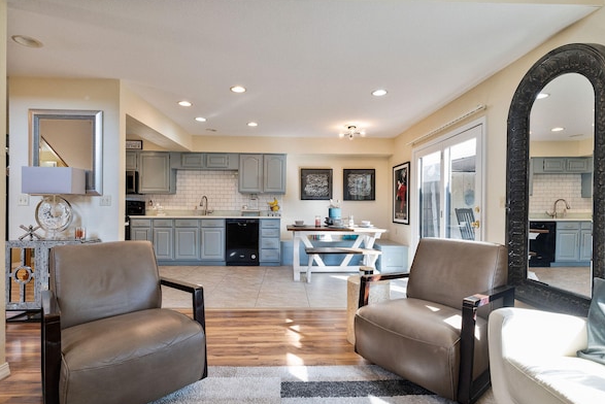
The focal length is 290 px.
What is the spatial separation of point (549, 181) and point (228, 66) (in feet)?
9.30

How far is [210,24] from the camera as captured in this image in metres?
2.09

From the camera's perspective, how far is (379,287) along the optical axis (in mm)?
2486

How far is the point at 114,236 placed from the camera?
9.92 feet

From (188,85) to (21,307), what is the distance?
8.93ft

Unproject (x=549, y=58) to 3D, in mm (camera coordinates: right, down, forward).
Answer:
(1795, -1043, 2185)

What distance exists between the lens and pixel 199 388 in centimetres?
176

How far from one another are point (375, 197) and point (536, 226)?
3.78m

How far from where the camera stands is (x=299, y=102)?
146 inches

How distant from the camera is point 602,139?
6.04 feet

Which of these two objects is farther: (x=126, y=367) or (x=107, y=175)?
(x=107, y=175)

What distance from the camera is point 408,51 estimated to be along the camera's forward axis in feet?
8.06

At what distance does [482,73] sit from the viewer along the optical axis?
2874mm

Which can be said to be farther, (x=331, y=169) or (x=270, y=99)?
(x=331, y=169)

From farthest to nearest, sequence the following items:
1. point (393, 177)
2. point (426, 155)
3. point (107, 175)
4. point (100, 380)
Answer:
point (393, 177)
point (426, 155)
point (107, 175)
point (100, 380)

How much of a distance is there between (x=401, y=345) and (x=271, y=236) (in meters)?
3.84

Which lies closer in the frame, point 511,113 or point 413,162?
point 511,113

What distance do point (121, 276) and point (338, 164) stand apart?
4.82m

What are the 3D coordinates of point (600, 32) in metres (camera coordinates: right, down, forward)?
(1.91, -1.09, 1.94)

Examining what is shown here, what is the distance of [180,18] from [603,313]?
9.74 ft

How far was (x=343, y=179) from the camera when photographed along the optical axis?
610 cm

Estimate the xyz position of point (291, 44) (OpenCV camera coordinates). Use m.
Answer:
(-0.09, -1.26, 2.36)

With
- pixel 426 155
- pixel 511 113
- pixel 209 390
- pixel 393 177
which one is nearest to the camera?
pixel 209 390
